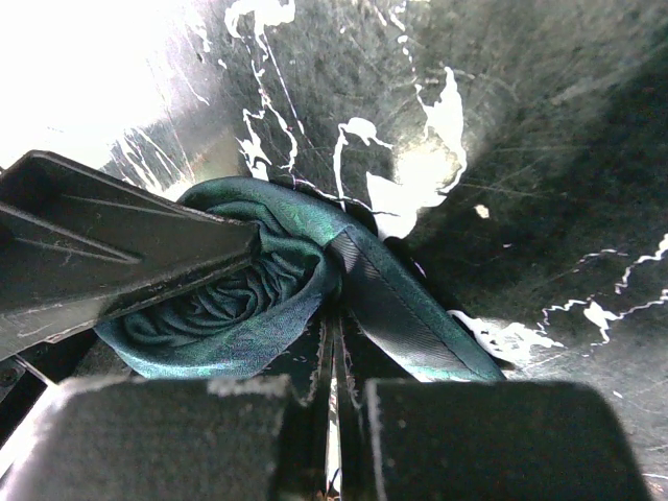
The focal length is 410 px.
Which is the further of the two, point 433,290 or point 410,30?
point 433,290

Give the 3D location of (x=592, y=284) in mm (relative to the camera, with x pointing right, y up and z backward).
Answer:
(44, -5, -70)

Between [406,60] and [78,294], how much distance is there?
0.108 meters

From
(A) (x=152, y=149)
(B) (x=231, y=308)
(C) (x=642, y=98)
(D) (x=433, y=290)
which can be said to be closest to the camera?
(C) (x=642, y=98)

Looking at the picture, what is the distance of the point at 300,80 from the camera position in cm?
8.4

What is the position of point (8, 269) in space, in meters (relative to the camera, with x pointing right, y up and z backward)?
(-0.099, -0.004, -0.122)

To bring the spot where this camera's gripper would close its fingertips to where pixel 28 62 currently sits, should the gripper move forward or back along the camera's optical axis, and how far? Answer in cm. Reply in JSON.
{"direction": "forward", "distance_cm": 5.9}

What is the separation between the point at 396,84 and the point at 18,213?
12.3 cm

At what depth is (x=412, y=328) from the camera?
0.107m

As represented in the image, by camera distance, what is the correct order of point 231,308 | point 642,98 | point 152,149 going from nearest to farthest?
point 642,98, point 231,308, point 152,149

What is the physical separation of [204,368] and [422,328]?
0.202 ft

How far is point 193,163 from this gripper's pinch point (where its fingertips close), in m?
0.075

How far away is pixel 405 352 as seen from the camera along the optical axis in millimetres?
116

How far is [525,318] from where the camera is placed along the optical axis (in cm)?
8.8

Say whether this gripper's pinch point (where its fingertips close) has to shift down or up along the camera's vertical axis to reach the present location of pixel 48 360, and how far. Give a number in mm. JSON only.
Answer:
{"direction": "down", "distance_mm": 21}

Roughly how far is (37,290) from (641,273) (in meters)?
0.146

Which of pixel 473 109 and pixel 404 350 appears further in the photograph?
pixel 404 350

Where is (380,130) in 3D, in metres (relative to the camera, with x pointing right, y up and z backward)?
(0.008, 0.024, -0.079)

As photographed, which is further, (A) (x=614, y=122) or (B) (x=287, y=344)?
(B) (x=287, y=344)

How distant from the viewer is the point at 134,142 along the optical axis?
0.604 feet

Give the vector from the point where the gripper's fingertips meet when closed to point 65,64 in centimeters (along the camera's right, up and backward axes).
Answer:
(-11.5, 10.1, -2.4)

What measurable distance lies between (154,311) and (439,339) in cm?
8.6

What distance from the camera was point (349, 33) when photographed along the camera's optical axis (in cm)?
6.8

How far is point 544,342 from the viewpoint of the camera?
0.292 feet

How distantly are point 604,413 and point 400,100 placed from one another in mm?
56

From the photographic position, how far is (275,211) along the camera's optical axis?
0.396 ft

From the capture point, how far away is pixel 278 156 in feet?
0.359
